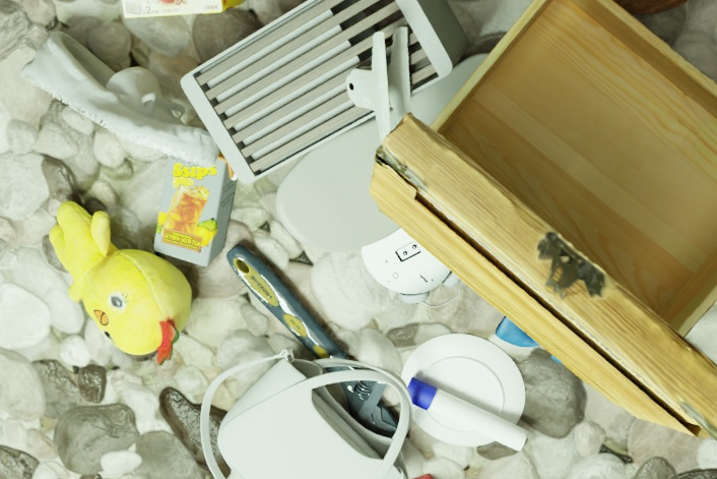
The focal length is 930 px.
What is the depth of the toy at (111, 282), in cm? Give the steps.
Opposite edges: (49, 231), (179, 331)
Physical size ≈ 17.6 cm
Size in pixels = √((179 - 49)² + (331 - 231)²) = 164 px
Distance = focal length × physical size / size in pixels = 930 × 17.6 / 164 = 99.8 cm
